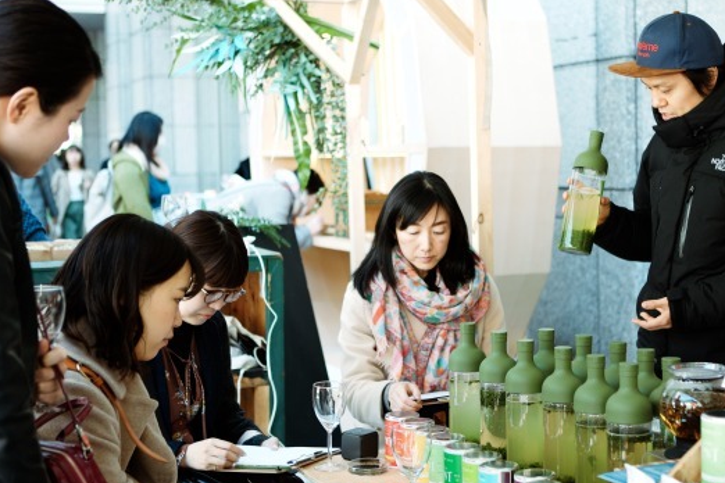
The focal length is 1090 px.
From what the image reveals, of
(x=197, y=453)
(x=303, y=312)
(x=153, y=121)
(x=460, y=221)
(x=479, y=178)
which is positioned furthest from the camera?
(x=153, y=121)

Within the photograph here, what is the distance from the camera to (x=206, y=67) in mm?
5482

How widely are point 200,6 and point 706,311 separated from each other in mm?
3555

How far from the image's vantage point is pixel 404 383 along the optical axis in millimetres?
2870

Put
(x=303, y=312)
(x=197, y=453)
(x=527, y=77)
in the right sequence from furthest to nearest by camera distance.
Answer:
(x=527, y=77) → (x=303, y=312) → (x=197, y=453)

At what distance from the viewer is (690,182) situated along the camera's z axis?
295 centimetres

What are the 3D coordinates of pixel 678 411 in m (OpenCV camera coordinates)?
(0.56, 0.30, 1.92)

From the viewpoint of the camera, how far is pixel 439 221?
3163mm

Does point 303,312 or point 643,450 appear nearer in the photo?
point 643,450

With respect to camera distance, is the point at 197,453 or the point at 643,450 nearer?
the point at 643,450

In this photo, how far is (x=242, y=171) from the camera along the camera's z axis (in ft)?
23.5

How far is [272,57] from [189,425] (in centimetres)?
302

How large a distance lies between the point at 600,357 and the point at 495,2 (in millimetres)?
3932

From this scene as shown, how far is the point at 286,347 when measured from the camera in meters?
4.64

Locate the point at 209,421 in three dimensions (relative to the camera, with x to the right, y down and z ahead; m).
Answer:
(-0.42, 0.49, 3.01)

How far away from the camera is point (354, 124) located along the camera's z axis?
519 centimetres

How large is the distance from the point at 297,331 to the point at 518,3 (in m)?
2.18

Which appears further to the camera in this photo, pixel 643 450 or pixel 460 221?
pixel 460 221

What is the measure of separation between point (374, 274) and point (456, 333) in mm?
301

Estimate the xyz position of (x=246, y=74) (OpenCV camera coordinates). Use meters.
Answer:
(-0.59, -0.85, 5.53)

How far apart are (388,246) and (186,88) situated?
11.4m

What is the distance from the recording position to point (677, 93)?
9.57 ft

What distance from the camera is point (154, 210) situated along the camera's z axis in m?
6.88
